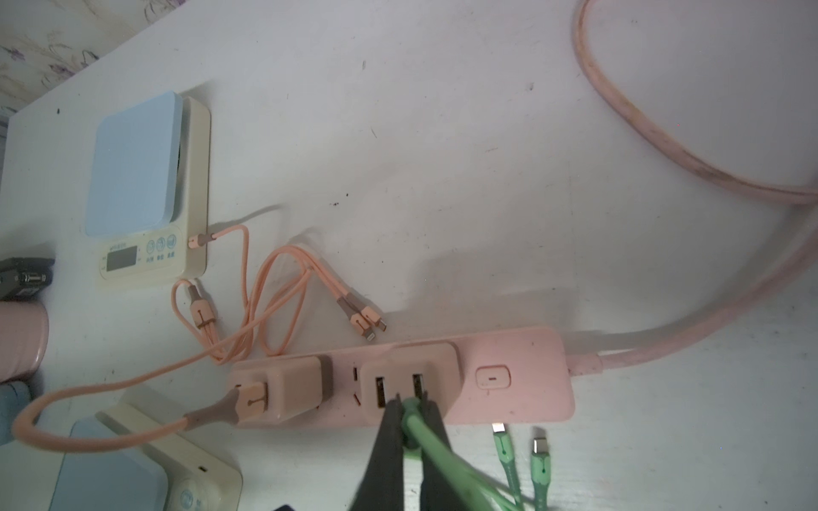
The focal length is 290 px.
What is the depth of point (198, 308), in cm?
26.1
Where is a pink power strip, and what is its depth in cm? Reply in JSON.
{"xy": [515, 378], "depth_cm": 15.5}
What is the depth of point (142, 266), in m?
0.279
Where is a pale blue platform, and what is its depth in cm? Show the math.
Pixel: (132, 192)
Edges: (127, 234), (140, 104)
Span in the image = sqrt((140 - 127)^2 + (234 - 104)^2) = 131 px
True span: about 12.6 cm
Depth = focal length * true span / span in the image = 290 * 12.6 / 131 = 27.9 cm
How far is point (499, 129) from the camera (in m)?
0.204
